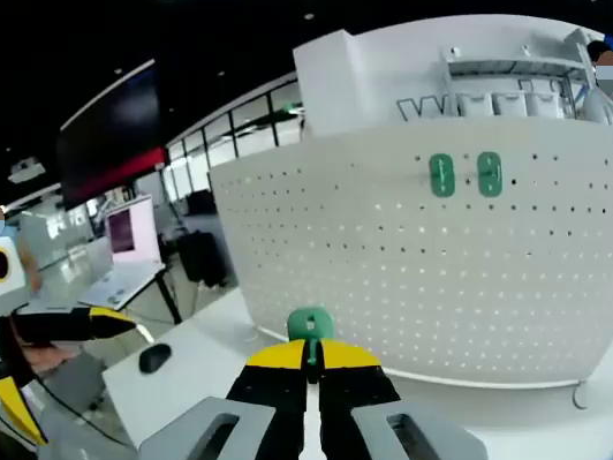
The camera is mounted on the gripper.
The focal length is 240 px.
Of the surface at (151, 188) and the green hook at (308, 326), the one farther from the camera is the surface at (151, 188).
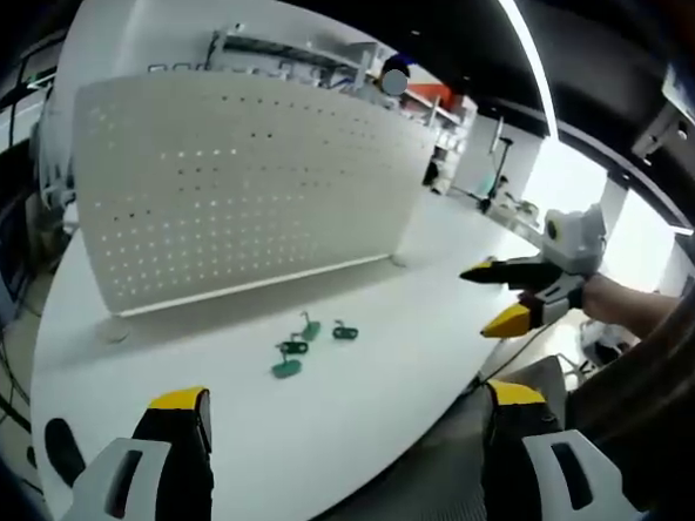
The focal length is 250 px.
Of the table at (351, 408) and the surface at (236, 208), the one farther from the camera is the surface at (236, 208).
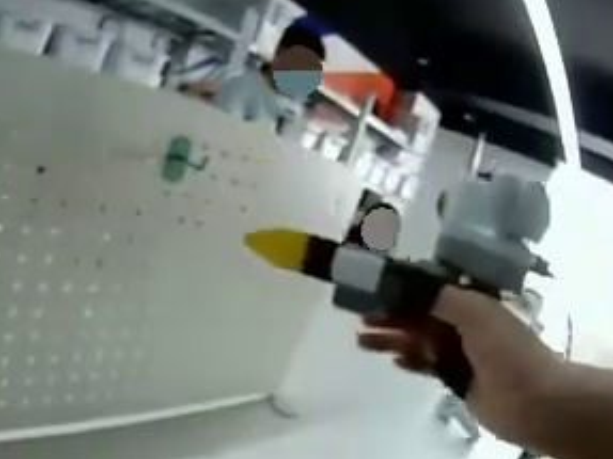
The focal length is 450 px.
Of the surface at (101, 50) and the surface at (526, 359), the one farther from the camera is the surface at (101, 50).
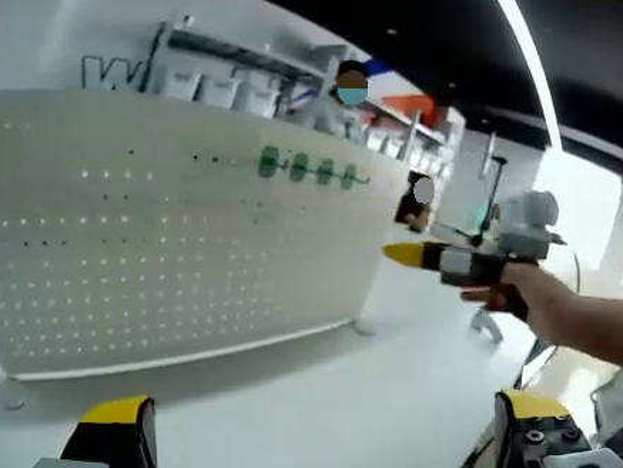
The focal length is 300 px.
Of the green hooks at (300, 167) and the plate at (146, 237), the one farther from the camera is the green hooks.
